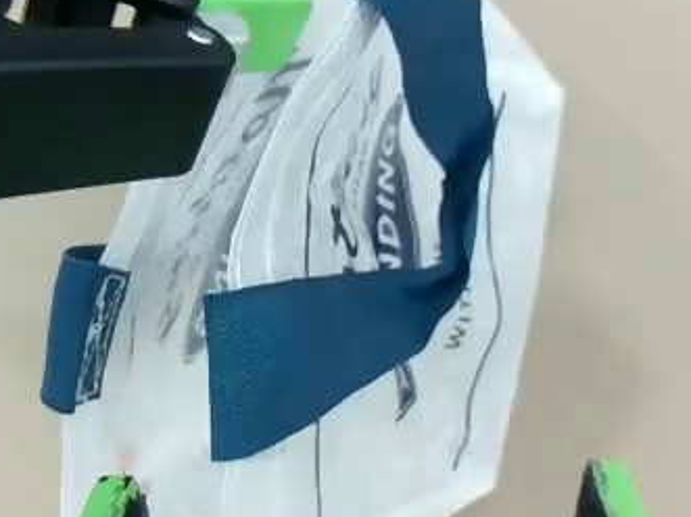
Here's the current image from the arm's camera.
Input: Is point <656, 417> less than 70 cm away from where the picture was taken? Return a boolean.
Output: True
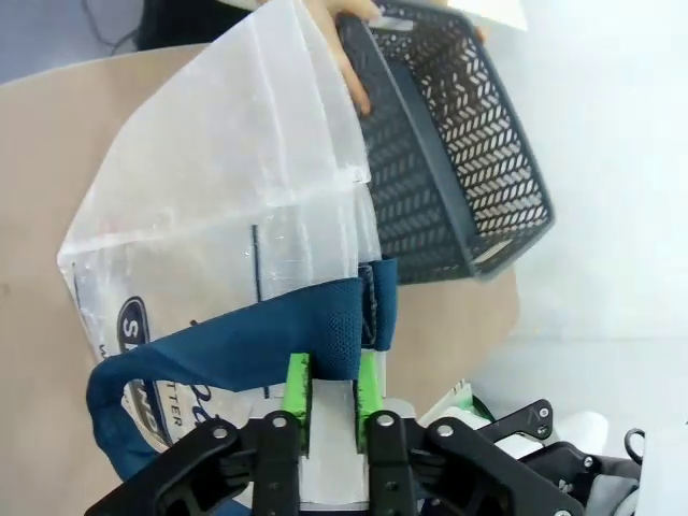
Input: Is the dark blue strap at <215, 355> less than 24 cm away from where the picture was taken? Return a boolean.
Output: True
